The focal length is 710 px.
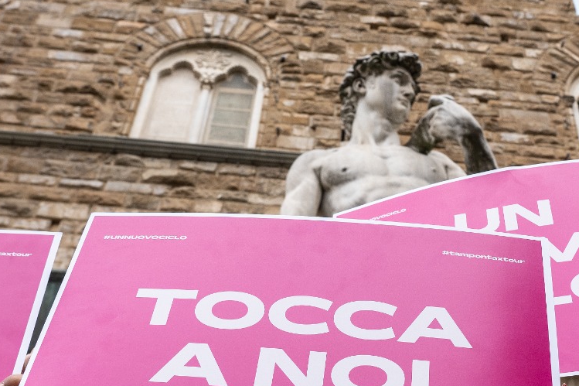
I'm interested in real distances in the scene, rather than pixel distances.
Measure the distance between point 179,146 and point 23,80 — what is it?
6.15ft

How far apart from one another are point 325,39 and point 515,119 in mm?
2117

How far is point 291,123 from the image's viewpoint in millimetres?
6511

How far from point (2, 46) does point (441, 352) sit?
22.5 feet

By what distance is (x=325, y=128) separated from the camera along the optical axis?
6.43m

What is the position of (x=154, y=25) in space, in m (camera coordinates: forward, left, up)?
(7.59, 1.32, 1.68)

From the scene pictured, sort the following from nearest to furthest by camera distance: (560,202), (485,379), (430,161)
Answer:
(485,379)
(560,202)
(430,161)

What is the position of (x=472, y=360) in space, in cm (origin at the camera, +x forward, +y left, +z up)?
(142, -38, -35)

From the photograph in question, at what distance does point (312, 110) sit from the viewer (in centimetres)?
661

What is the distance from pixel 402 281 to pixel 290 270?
0.84 ft

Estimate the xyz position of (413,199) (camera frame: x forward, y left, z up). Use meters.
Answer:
(2.37, -0.42, -0.02)

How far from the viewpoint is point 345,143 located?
3.51 meters

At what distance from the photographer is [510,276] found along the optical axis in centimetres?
158

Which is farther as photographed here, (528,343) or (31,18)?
(31,18)

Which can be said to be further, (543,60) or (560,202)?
(543,60)

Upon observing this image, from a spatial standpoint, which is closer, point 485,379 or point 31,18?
point 485,379

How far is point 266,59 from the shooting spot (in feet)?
23.5

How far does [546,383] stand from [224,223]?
83 centimetres

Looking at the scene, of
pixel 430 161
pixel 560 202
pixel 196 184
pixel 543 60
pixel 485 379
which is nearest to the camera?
pixel 485 379

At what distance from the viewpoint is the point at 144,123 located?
681 cm

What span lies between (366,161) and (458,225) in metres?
1.00

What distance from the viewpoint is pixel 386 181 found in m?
3.03

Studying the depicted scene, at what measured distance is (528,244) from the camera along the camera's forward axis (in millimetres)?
1643
